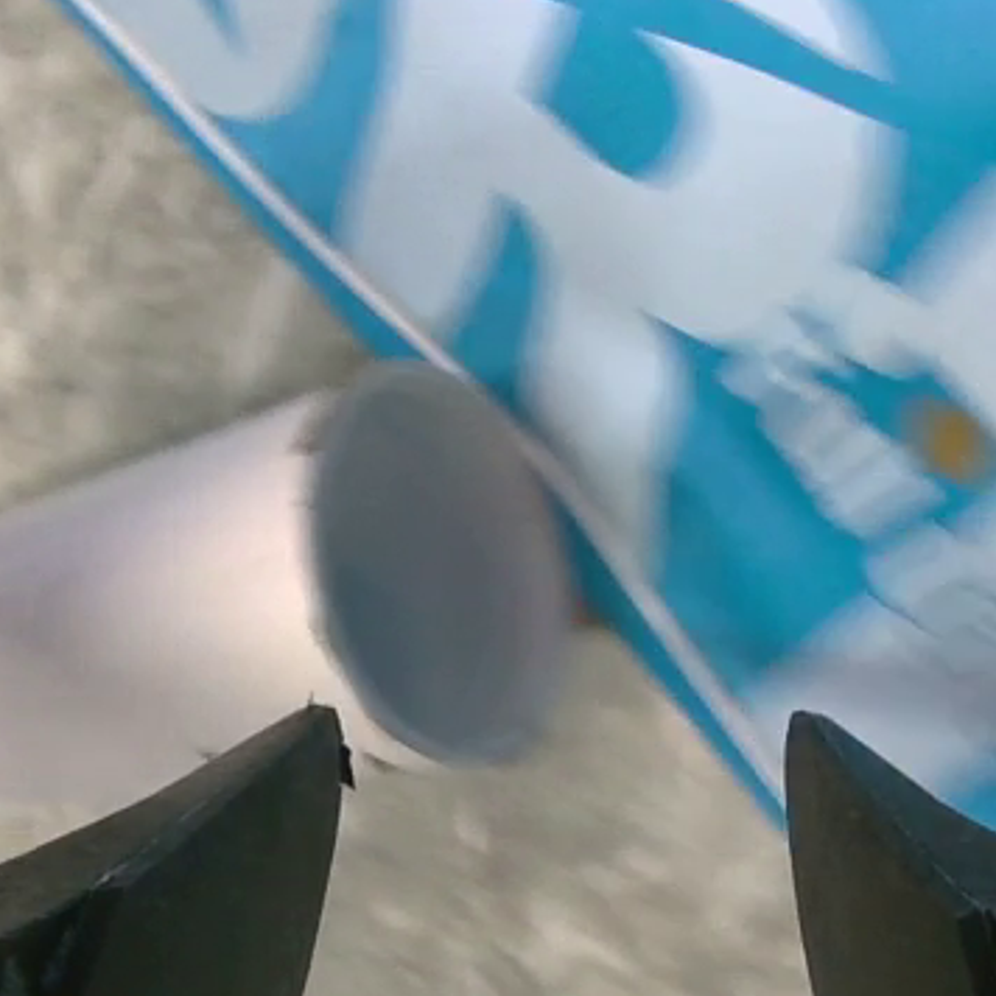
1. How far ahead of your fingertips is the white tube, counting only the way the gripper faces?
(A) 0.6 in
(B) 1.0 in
(B) 1.0 in
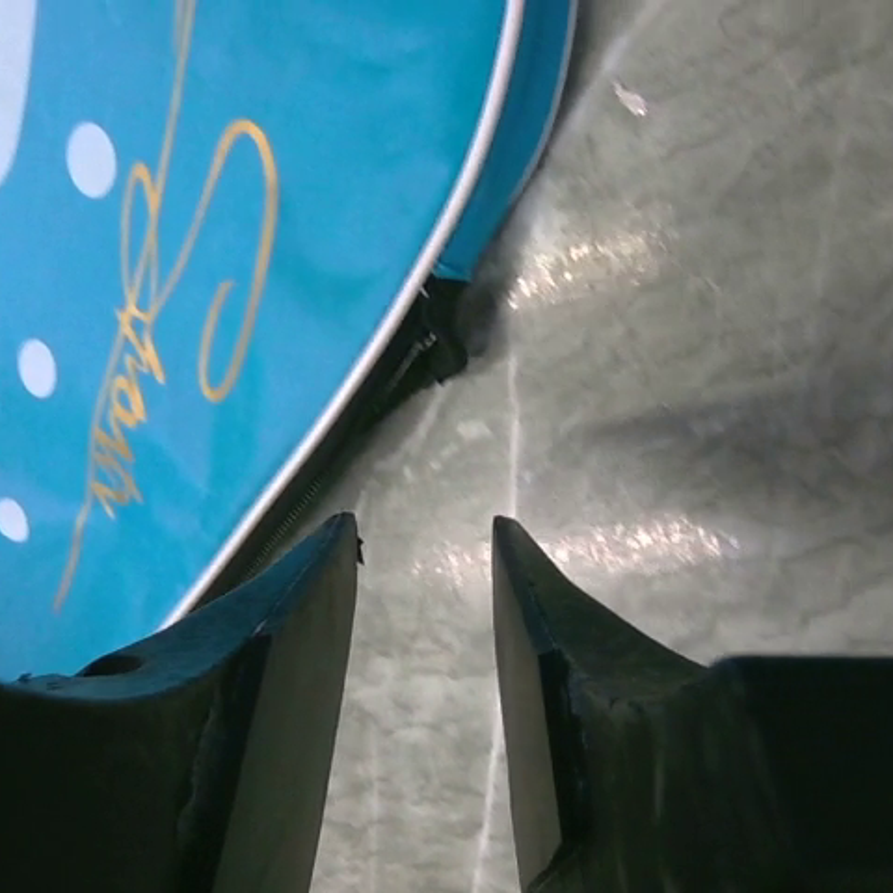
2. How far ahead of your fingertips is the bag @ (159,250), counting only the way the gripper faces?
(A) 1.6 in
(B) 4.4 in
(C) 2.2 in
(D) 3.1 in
(D) 3.1 in
